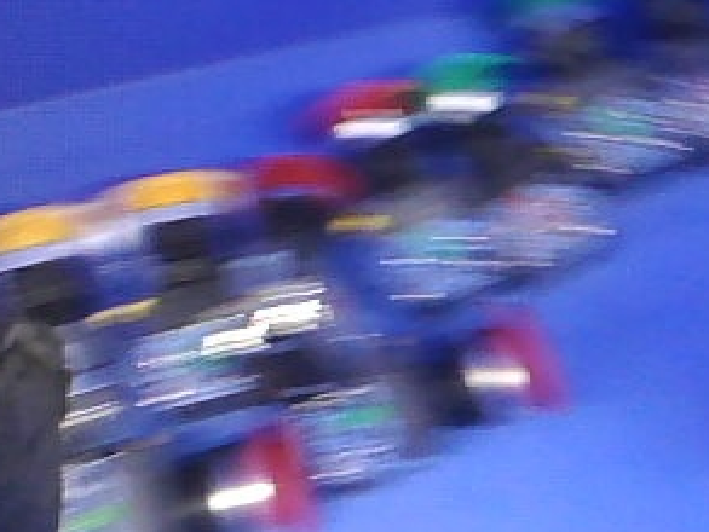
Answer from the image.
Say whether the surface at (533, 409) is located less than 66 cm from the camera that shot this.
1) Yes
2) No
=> 1)
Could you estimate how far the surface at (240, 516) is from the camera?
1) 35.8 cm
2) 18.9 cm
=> 1)
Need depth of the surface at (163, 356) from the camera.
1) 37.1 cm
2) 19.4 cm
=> 1)
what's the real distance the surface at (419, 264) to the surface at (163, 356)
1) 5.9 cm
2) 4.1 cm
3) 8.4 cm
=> 3)
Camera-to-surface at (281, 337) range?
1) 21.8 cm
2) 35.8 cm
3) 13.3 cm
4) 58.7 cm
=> 2)
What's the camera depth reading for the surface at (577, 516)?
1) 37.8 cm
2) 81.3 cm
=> 1)
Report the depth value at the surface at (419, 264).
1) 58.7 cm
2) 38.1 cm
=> 2)
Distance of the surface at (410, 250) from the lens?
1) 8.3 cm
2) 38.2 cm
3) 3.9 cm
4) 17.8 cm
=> 2)
